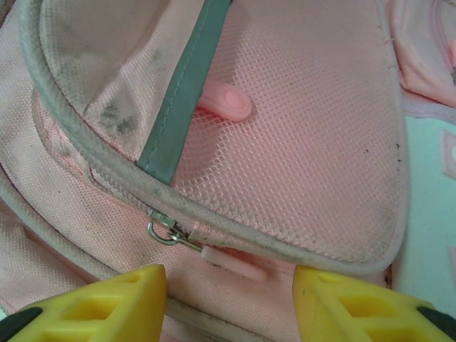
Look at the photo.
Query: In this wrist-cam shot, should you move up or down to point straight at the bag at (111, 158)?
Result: up
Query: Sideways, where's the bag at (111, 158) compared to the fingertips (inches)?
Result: left by 1.2 inches
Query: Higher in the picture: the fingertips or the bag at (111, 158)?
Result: the bag at (111, 158)
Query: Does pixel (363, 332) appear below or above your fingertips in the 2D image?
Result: below
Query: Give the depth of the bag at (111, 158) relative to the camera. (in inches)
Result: approximately 2.9 inches
